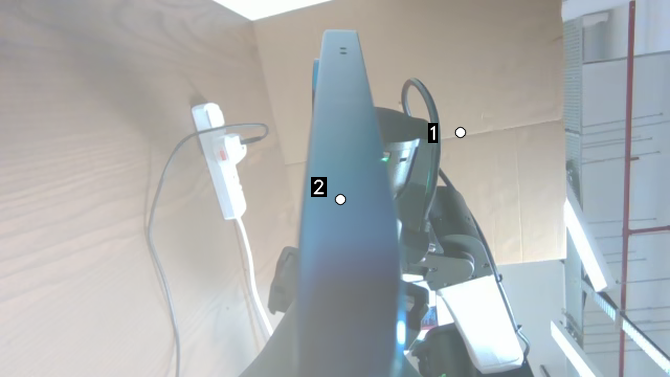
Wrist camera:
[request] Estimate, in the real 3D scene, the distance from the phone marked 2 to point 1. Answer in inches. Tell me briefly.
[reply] The straight-line distance between the phone marked 2 and point 1 is 36.7 inches.
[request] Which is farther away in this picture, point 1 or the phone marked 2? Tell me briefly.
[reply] Of point 1 and the phone marked 2, the one farther from the camera is point 1.
